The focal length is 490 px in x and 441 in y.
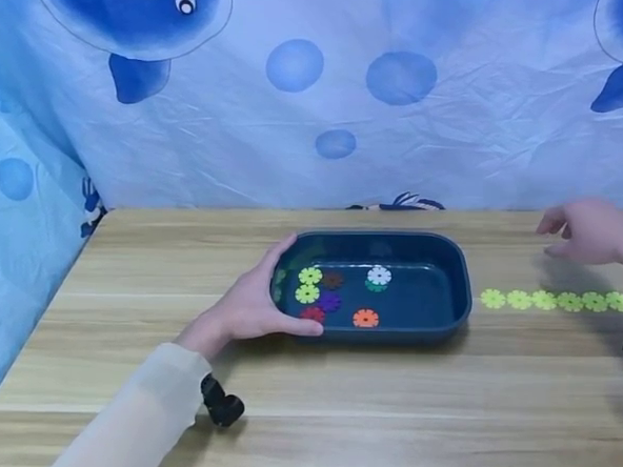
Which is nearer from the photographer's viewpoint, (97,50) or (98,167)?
(97,50)

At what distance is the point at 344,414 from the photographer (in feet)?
1.86

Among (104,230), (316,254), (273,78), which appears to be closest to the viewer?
(273,78)

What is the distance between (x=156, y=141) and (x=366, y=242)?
34.5cm

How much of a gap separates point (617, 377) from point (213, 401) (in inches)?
18.05

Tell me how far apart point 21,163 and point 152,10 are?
29.1 cm

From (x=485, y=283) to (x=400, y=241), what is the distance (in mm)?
135

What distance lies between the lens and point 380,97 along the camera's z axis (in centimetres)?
62.4

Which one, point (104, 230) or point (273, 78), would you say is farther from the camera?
point (104, 230)

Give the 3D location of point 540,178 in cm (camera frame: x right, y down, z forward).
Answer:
(34.6, -9.1, 70.3)

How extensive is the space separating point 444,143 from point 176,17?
38.3 centimetres

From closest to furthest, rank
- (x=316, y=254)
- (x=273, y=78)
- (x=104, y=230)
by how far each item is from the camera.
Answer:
(x=273, y=78), (x=316, y=254), (x=104, y=230)

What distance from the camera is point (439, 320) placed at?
63.2cm

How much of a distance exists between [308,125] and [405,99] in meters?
0.14

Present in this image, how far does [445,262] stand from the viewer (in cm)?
68.6

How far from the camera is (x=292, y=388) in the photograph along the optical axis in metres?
0.59

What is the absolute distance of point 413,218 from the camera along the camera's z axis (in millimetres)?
772

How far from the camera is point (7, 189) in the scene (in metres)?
0.65

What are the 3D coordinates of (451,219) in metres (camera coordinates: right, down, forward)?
(0.225, -0.024, 0.768)

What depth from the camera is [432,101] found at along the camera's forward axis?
2.014 feet

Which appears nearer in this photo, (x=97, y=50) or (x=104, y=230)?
(x=97, y=50)

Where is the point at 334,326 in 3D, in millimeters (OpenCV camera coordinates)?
(31, 131, 638)

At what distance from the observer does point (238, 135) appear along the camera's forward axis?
694 millimetres
